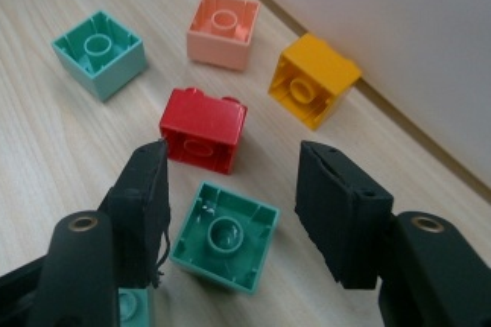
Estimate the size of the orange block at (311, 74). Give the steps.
Physical span ≈ 3.5 cm
Opposite edges: (286, 106), (332, 50)
Span in pixels = sqrt((332 - 286)^2 + (106 - 50)^2) = 72 px
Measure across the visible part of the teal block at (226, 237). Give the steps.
Physical span ≈ 3.1 cm
Opposite edges: (185, 222), (266, 252)
Span in pixels = sqrt((266 - 185)^2 + (252 - 222)^2) = 86 px
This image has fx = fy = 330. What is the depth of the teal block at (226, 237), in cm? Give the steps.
Distance = focal length * physical span / span in pixels = 330 * 3.1 / 86 = 11.9 cm
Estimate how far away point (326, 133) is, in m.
0.164
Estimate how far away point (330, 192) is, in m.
0.078
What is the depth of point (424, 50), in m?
0.130
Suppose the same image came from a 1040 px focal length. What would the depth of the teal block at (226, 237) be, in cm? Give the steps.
Distance = focal length * physical span / span in pixels = 1040 * 3.1 / 86 = 37.5 cm
